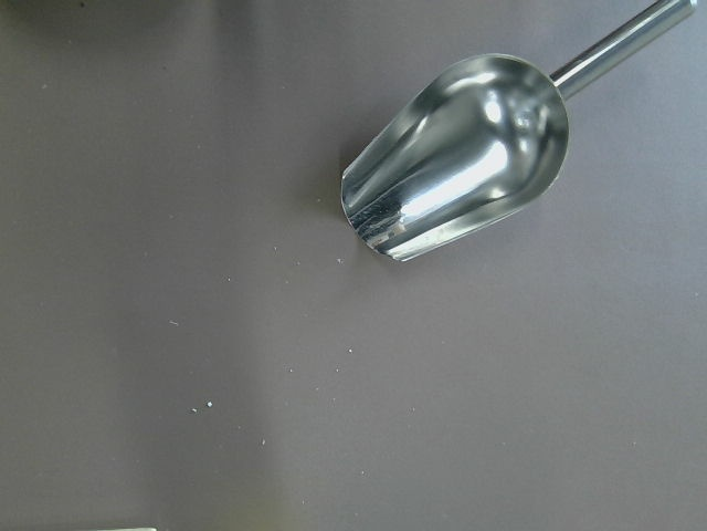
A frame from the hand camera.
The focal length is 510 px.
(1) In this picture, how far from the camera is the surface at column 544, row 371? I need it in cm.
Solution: 36.5 cm
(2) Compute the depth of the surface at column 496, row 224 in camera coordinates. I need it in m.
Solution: 0.356 m
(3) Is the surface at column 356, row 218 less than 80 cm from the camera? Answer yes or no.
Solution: Yes
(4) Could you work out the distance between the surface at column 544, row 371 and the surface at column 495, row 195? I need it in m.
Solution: 0.133 m
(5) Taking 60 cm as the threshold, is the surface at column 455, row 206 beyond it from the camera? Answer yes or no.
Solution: No
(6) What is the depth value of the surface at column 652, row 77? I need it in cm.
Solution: 35.7 cm
